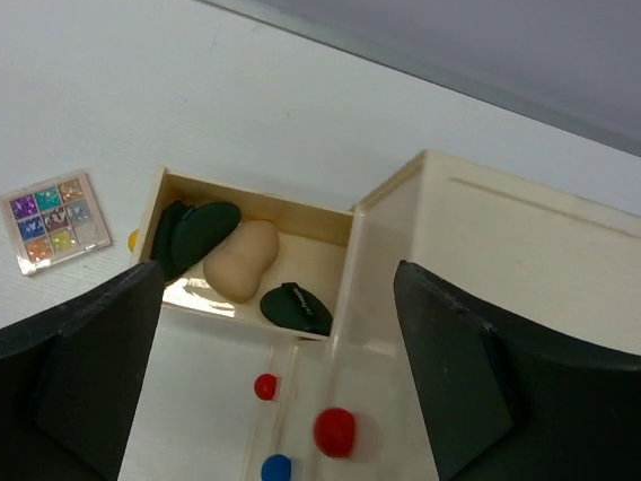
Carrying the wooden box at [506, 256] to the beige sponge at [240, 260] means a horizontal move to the left in the frame.
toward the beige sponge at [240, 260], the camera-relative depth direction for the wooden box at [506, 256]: farther
